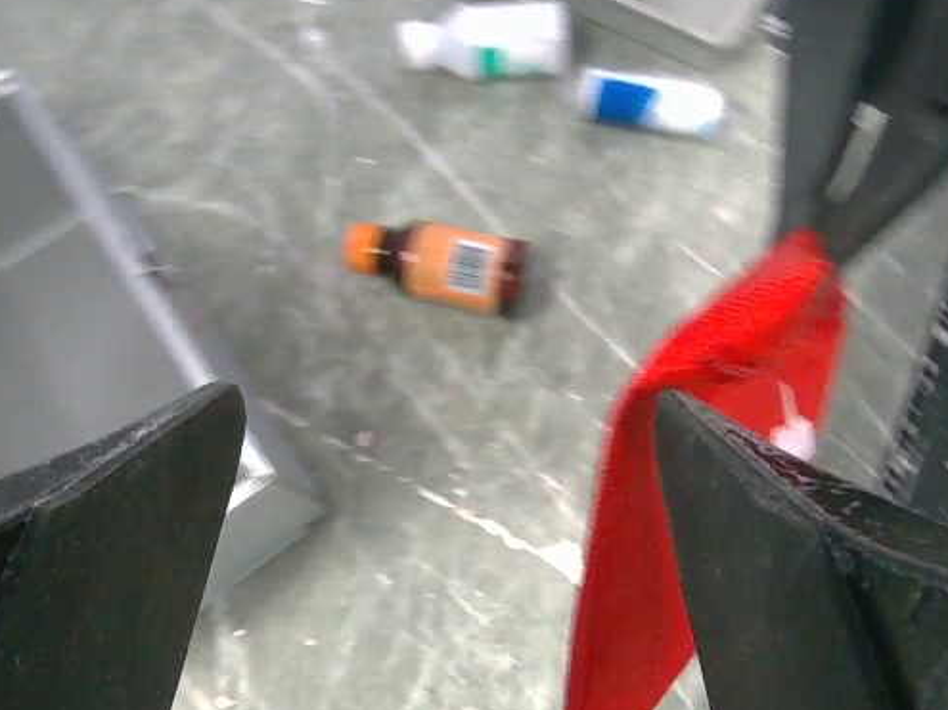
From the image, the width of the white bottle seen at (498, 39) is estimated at 4.4 centimeters.
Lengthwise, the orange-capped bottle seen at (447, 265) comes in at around 10.1 centimeters.
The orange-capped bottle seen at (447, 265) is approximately 4.2 centimeters in width.
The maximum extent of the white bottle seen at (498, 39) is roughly 10.6 centimeters.
